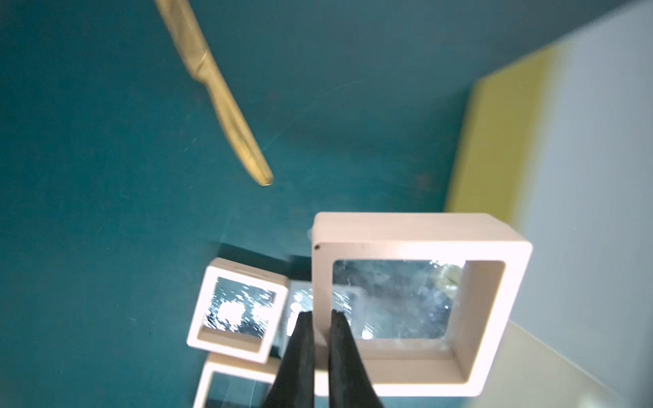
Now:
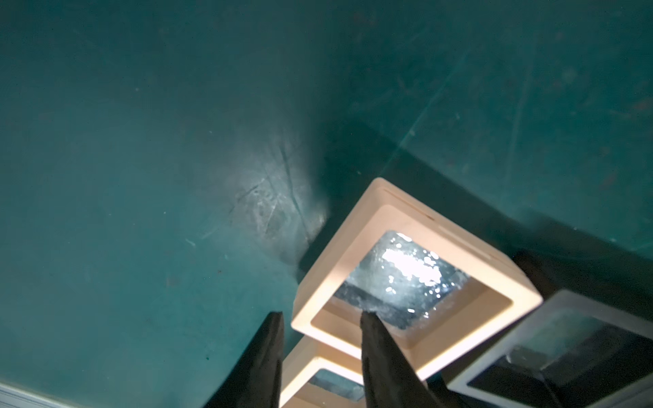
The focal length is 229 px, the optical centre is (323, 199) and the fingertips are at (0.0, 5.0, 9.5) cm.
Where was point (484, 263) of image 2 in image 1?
[257, 279]
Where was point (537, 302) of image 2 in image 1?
[286, 290]
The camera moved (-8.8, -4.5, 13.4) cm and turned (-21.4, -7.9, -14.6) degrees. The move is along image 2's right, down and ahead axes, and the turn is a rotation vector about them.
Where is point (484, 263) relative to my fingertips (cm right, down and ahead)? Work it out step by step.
Match in image 1: (257, 279)
Lens distortion: small
Corrected for the turn = (257, 279) rotated by (21.4, 7.9, 14.6) degrees = (286, 176)
Parallax in x = 286 − 484 = -198 px
Pixels from centre = 286 − 323 = -37 px
Depth = (focal length × move right − pixels from centre × move ahead) / parallax = (229 × (-8.8) − (-37) × 13.4) / (-198) = (-2015.2 − (-495.8)) / (-198) = -1519.4 / (-198) = 7.7 cm
Right of the camera = (x − centre x) × depth / focal length = (484 − 323) × 7.7 / 229 = 5.4 cm
Down from the camera = (y − centre y) × depth / focal length = (263 − 199) × 7.7 / 229 = 2.2 cm
From the fingertips = (right, down, depth) − fingertips = (5.4, 2.2, 7.7) − (0.0, 5.0, 9.5) = (5.4, -2.8, -1.8) cm
Between the fingers? no
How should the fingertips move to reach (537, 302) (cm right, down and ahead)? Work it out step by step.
Match in image 1: (286, 290)
Lens distortion: small
Corrected for the turn = (286, 290) rotated by (21.4, 7.9, 14.6) degrees = (310, 193)
Parallax in x = 310 − 537 = -227 px
Pixels from centre = 310 − 323 = -13 px
Depth = (focal length × move right − pixels from centre × move ahead) / parallax = (229 × (-8.8) − (-13) × 13.4) / (-227) = (-2015.2 − (-174.2)) / (-227) = -1841 / (-227) = 8.1 cm
Right of the camera ≈ 7.7 cm
Down from the camera ≈ 3.5 cm
From the fingertips = (right, down, depth) − fingertips = (7.7, 3.5, 8.1) − (0.0, 5.0, 9.5) = (7.7, -1.5, -1.4) cm
Between the fingers? no
